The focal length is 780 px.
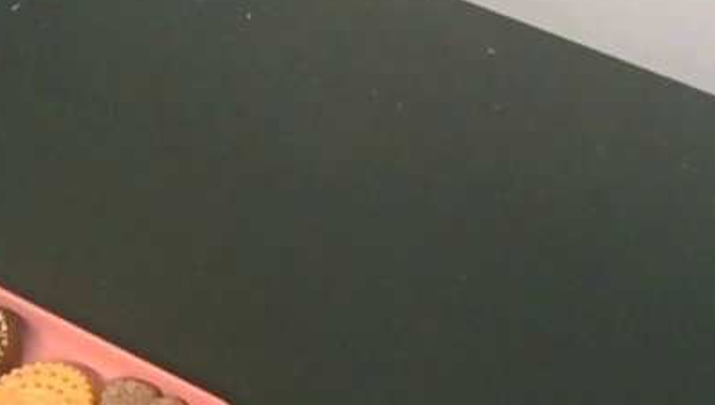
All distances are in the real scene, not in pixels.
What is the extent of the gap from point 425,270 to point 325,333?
0.064 meters

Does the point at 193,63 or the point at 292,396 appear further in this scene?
the point at 193,63

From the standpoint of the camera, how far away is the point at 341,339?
15.21 inches

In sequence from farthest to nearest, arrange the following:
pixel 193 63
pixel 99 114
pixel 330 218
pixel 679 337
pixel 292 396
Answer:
1. pixel 193 63
2. pixel 99 114
3. pixel 330 218
4. pixel 679 337
5. pixel 292 396

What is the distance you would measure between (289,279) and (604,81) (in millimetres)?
271

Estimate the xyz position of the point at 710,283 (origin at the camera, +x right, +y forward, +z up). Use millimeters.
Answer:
(196, 413, -46)

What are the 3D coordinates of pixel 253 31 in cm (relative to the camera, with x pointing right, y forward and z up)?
(-7.0, 55.2, 11.9)

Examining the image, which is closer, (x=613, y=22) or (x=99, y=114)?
(x=99, y=114)

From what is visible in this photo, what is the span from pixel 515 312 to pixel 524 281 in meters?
0.021

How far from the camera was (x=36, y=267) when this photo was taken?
412 mm

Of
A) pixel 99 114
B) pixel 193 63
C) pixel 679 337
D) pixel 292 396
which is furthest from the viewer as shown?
pixel 193 63

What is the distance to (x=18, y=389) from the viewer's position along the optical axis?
0.352m

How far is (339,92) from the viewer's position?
1.679 ft

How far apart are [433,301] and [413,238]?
1.66 inches

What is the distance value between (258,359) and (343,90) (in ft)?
0.658

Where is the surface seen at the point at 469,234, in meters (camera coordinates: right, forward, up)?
(0.063, 0.433, -0.018)

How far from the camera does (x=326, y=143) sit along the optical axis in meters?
0.478

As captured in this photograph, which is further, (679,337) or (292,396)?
(679,337)

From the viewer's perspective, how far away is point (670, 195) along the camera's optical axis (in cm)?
45.9

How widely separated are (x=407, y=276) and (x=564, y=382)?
0.318 feet

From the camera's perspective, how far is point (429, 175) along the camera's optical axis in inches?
18.23

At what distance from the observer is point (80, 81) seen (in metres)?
0.508

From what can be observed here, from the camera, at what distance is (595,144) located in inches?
19.18
